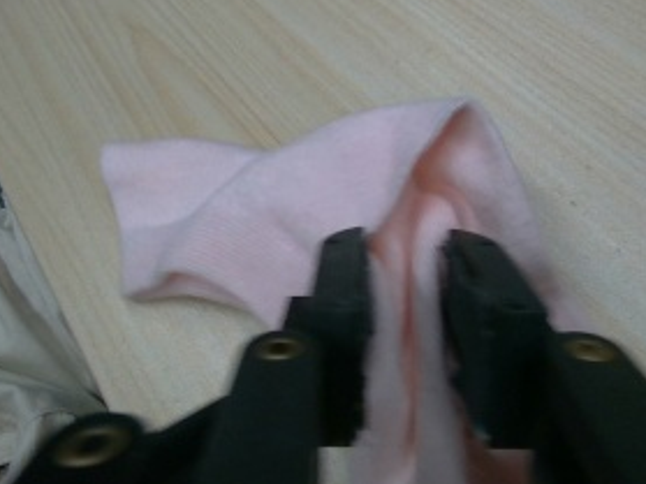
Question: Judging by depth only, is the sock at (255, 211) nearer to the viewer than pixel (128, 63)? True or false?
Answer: True.

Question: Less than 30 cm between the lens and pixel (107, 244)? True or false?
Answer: True.

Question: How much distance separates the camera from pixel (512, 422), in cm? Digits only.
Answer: 7.3

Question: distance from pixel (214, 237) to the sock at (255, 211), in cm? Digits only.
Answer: 1.2

